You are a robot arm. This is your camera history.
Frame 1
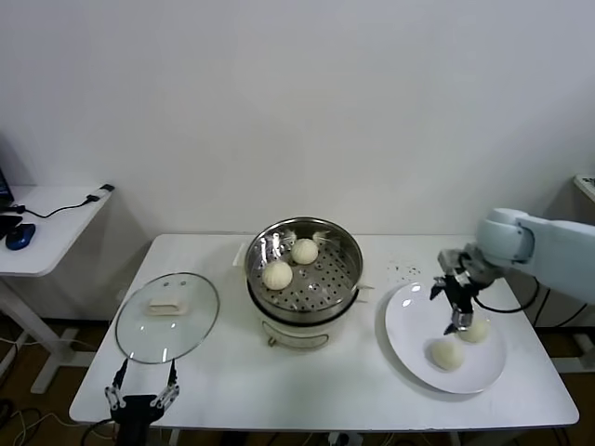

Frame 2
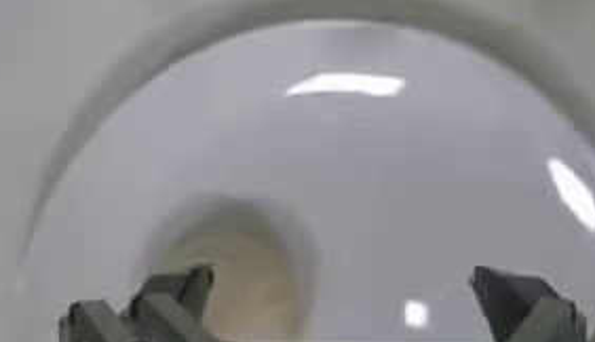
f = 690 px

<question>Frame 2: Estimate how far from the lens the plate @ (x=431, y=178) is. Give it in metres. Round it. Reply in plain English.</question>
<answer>I'd say 0.36 meters.</answer>
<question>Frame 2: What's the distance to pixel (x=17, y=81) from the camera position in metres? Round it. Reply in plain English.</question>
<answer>I'd estimate 0.36 meters.</answer>
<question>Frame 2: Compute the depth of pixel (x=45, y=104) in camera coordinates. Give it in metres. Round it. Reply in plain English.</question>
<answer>It's about 0.36 meters away.</answer>
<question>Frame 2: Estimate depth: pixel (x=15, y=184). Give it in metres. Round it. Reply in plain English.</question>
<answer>Depth: 0.36 meters.</answer>
